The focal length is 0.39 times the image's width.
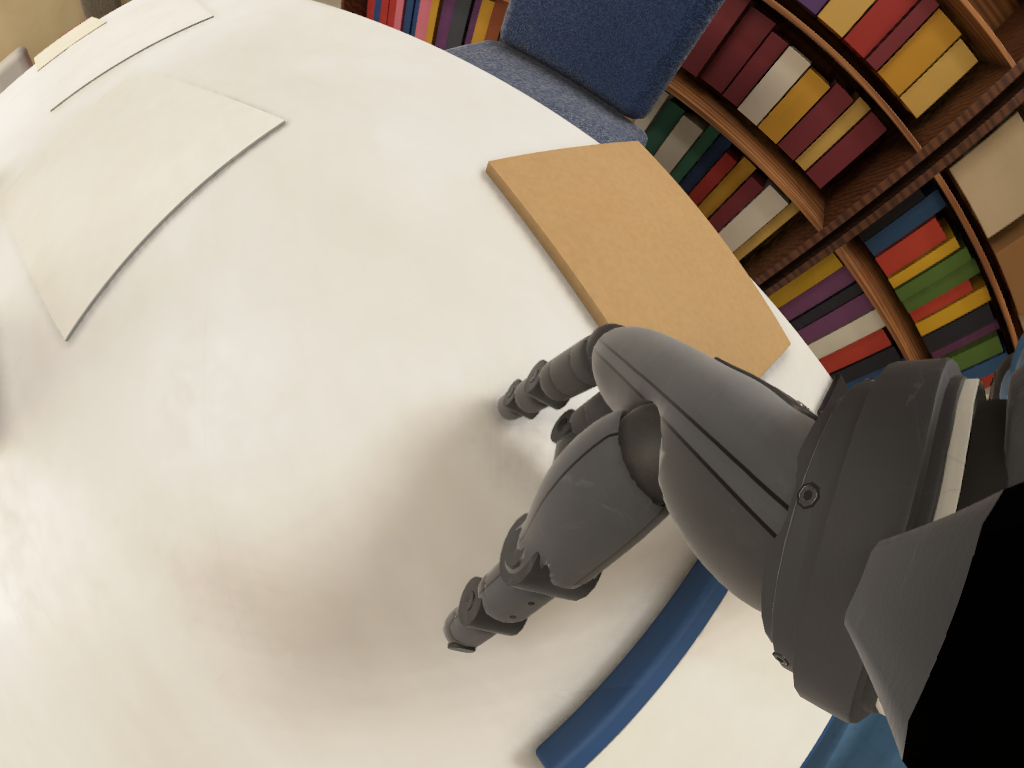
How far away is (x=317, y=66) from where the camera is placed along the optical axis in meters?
0.28

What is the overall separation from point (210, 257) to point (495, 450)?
22.6 cm

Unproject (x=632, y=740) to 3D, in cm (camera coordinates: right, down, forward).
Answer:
(6.6, 19.4, 14.5)

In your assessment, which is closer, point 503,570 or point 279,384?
point 503,570

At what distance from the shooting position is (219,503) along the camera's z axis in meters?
0.16

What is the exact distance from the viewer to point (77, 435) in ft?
0.45

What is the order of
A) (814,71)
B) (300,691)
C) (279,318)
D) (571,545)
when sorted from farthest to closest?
(814,71)
(279,318)
(300,691)
(571,545)

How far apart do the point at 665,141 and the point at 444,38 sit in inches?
45.24

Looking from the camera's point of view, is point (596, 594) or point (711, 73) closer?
point (596, 594)

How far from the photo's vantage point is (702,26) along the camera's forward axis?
1.621 ft

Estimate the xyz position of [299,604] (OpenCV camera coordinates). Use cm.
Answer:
(-10.8, 11.2, 15.8)

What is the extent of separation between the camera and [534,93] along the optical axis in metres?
0.72

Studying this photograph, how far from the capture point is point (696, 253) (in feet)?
0.97

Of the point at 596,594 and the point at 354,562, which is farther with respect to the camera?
the point at 596,594

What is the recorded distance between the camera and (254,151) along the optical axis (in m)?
0.23

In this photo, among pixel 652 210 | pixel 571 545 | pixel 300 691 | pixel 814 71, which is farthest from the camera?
pixel 814 71

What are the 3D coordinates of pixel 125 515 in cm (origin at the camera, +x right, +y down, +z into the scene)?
(-22.1, 7.5, 13.9)

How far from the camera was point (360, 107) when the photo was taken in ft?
0.89

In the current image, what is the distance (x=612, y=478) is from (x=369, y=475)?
146 mm

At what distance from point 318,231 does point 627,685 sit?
1.084ft

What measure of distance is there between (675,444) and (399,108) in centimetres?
35.8

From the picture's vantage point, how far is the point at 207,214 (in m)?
0.21

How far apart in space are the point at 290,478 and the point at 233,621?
0.09 m
